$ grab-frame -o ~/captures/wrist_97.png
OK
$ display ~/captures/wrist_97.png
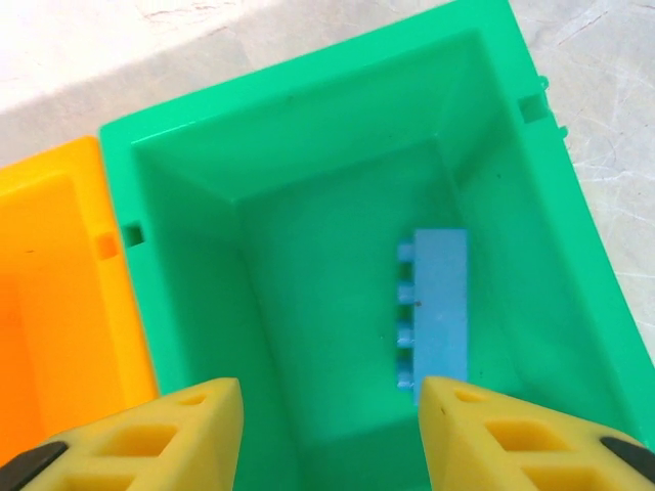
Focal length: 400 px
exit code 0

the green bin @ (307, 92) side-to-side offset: Left 6 mm.
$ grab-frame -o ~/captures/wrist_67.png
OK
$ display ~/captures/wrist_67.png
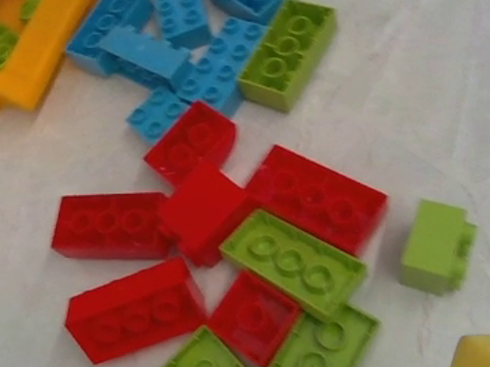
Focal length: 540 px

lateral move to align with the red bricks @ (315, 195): Right 68 mm.
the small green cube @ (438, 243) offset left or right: Right 108 mm.
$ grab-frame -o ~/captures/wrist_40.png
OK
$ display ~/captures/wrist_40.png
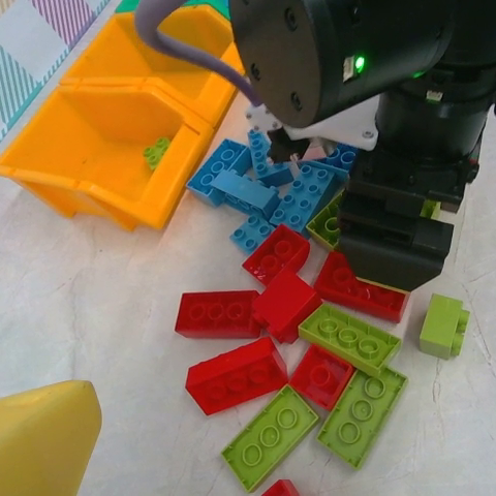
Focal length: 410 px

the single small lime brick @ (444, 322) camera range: 250 mm.
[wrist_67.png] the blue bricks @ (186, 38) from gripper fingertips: 282 mm.
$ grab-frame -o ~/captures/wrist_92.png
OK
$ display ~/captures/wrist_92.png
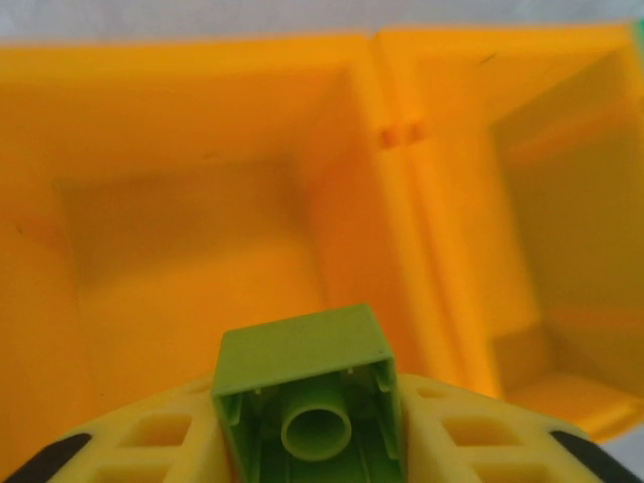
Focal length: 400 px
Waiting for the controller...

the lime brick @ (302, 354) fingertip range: 26 mm.
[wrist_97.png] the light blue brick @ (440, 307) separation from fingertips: 64 mm.
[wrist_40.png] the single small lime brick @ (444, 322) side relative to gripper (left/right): Right.
